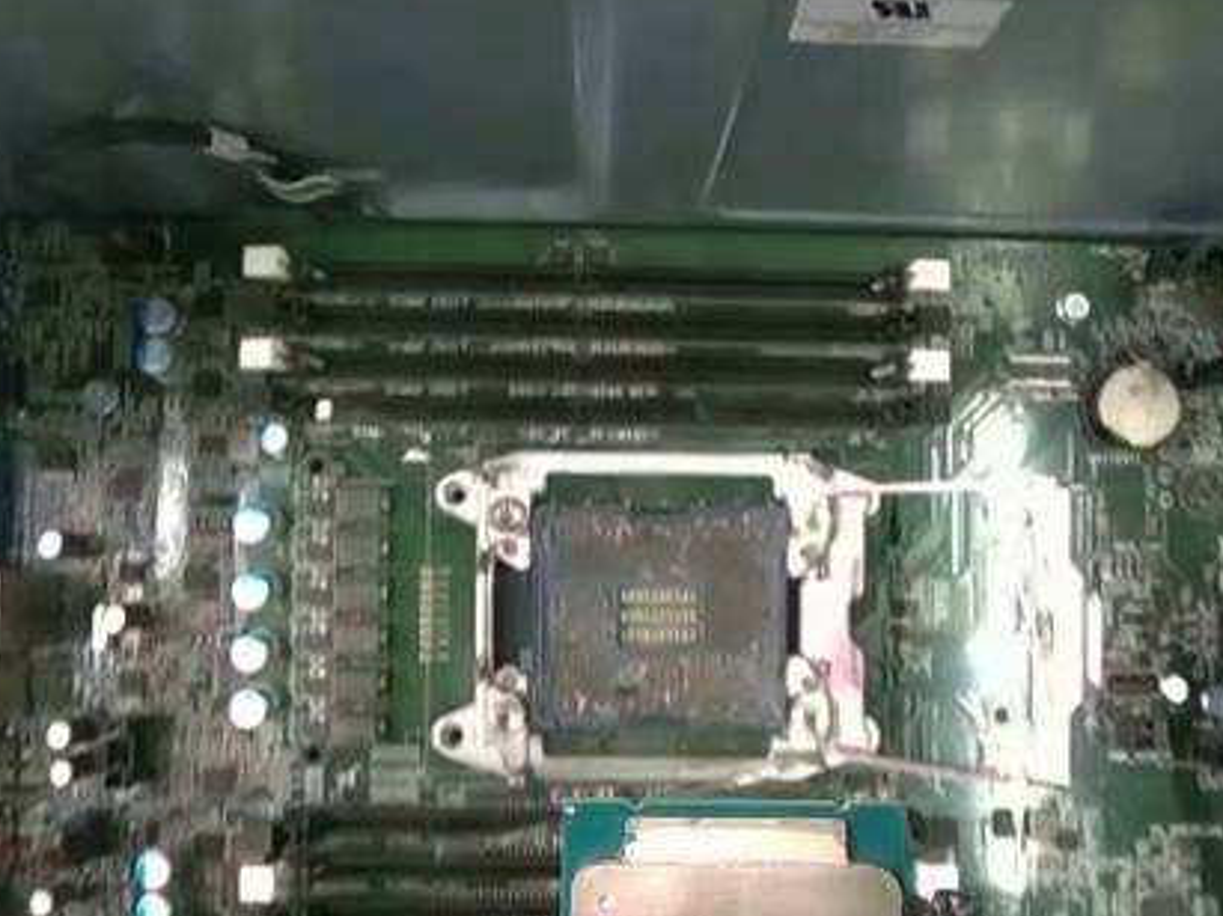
<question>If the image were rotated 180 degrees, which side of the cpu socket would the round coin battery seen at (1144, 400) be on, left or right?</question>
<answer>left</answer>
<question>Cutting away the image from the bottom up, is the cpu socket gone before the round coin battery seen at (1144, 400)?</question>
<answer>yes</answer>
<question>If I nudge the cpu socket away from the round coin battery seen at (1144, 400), which way does it travel in the photo, right or left?</question>
<answer>left</answer>
